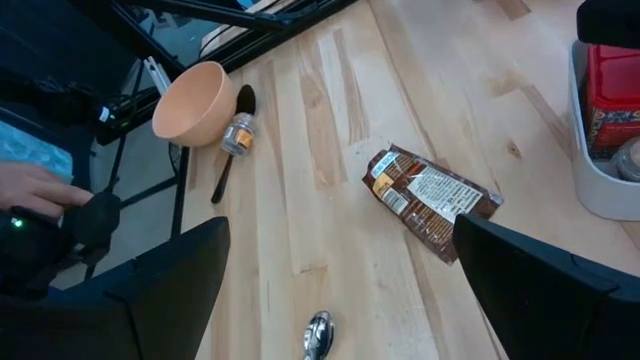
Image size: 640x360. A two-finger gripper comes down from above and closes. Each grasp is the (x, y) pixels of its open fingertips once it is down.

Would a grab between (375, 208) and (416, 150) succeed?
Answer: Yes

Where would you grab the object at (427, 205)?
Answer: [[381, 219], [419, 149]]

